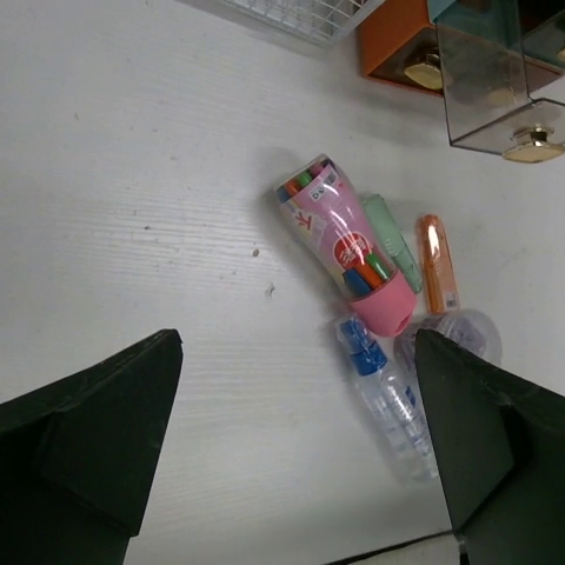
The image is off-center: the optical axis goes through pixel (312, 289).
Prompt: Give the coordinates of the gold knob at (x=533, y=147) relative to where the fingertips meet when the gripper is closed, in millimeters, camera axes x forward, y left, z up.
Response: [131, -141, 103]

Prompt: From the spot where the gripper fingertips meet, where is the bottle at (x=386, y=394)? I want three numbers in millimeters, along the camera axes x forward, y left, z up.
Response: [169, -57, -57]

